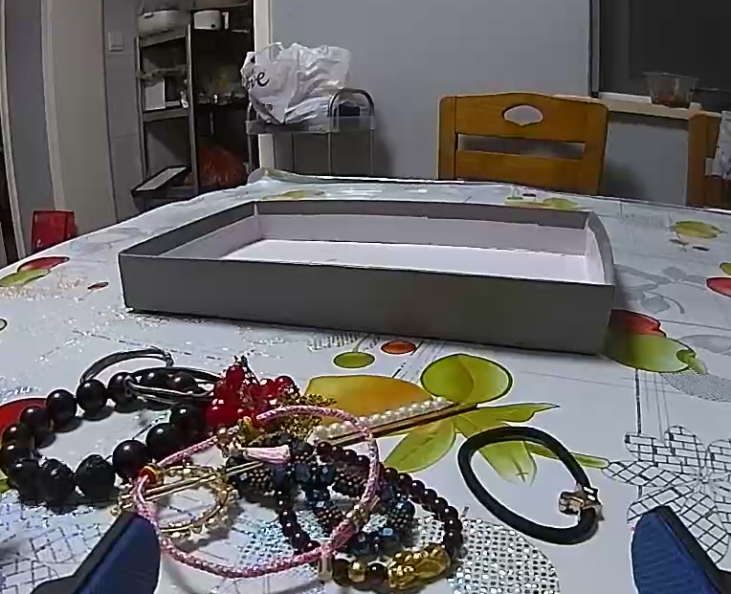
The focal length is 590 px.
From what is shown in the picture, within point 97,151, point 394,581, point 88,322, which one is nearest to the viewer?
point 394,581

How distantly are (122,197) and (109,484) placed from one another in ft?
9.051

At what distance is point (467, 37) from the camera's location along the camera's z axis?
1426 millimetres

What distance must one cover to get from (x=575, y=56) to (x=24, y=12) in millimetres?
2279

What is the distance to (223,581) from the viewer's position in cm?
14.6

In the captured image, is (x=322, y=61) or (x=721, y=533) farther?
(x=322, y=61)

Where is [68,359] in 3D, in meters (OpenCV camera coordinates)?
(-0.165, 0.031, 0.297)

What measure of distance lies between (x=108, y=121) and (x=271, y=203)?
2391 millimetres

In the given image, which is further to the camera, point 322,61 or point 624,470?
point 322,61

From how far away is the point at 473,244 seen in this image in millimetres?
472

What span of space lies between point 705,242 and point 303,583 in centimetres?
54.4

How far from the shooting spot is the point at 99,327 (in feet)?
1.120

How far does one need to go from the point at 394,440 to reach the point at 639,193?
1.366 meters

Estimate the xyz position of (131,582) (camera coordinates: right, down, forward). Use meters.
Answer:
(-0.043, 0.050, 0.091)

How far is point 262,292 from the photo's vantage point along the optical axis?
1.068 ft

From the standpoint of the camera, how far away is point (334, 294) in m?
0.313

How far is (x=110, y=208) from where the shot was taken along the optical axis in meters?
2.597

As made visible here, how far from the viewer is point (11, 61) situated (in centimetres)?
221.5

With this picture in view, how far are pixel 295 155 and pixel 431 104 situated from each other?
0.451 m

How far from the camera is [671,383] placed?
25.0 centimetres

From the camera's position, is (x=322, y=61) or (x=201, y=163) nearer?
(x=322, y=61)

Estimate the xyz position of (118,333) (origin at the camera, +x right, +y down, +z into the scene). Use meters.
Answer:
(-0.147, 0.019, 0.329)

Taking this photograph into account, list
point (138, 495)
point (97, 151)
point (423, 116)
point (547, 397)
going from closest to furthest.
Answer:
point (138, 495) < point (547, 397) < point (423, 116) < point (97, 151)
